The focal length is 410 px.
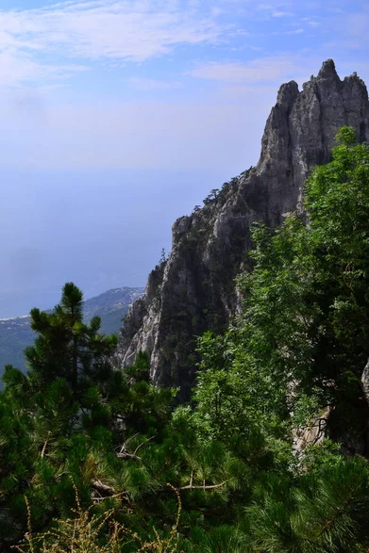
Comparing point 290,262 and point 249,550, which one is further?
point 290,262

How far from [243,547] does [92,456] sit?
2112mm

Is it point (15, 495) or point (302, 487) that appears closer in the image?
point (302, 487)

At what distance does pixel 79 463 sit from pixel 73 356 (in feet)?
14.0

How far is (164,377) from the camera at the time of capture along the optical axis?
79.5 metres

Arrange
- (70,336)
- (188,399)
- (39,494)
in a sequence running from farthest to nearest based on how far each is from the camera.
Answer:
(188,399)
(70,336)
(39,494)

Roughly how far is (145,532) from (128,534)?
0.36 m

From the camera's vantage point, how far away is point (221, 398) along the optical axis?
35.2 ft

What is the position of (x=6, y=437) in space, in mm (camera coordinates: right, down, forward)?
(-2186, 1979, 5040)

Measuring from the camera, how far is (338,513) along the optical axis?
3.20 meters

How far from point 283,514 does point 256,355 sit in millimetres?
9233

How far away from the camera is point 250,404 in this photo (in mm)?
11415

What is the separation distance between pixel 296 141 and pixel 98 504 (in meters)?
81.9

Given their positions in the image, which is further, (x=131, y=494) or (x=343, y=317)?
(x=343, y=317)

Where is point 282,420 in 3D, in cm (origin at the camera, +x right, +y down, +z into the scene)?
(270, 398, 1132)

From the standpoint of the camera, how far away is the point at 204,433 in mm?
9901

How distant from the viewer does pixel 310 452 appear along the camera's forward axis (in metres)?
9.15

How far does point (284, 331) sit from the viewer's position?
11818 mm

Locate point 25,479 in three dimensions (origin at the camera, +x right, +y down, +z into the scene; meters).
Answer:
(-1.82, 2.33, 4.72)

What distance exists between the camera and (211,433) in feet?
32.4

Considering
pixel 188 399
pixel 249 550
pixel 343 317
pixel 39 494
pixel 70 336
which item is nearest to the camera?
pixel 249 550

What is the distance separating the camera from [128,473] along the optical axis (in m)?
4.70

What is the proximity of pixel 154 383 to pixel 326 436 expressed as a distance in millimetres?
5575
